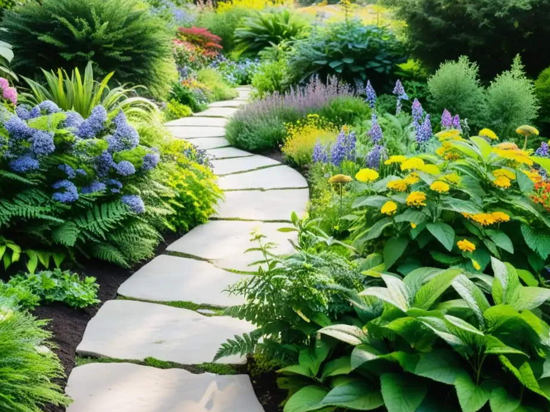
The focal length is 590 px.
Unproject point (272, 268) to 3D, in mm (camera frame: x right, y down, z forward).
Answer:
(-9, 268, 2544)

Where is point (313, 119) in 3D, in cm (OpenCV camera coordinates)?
(42, -95, 649)

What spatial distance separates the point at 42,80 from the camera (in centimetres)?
579

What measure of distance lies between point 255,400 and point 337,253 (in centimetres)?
101

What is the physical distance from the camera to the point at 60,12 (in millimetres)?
5813

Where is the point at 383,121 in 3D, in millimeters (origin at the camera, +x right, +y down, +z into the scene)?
(1055, -819, 5763)

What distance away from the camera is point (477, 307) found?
2197mm

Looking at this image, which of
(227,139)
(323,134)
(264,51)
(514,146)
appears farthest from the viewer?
(264,51)

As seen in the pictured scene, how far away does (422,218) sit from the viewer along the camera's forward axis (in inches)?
109

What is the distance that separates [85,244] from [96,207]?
0.75 ft

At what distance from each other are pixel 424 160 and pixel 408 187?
88 centimetres

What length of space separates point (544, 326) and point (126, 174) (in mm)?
2505

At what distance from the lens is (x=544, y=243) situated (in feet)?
9.11

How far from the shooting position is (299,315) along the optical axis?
7.88ft

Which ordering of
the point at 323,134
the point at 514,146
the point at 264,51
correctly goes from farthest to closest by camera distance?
the point at 264,51
the point at 323,134
the point at 514,146

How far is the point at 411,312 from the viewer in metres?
2.15

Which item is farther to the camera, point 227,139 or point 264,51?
point 264,51

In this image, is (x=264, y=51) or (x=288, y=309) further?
(x=264, y=51)

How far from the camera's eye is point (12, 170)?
3.29 metres

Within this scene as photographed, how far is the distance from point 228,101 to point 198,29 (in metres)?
3.24

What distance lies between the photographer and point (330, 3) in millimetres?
24965

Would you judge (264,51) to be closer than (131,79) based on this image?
No

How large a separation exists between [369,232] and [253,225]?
5.02 ft
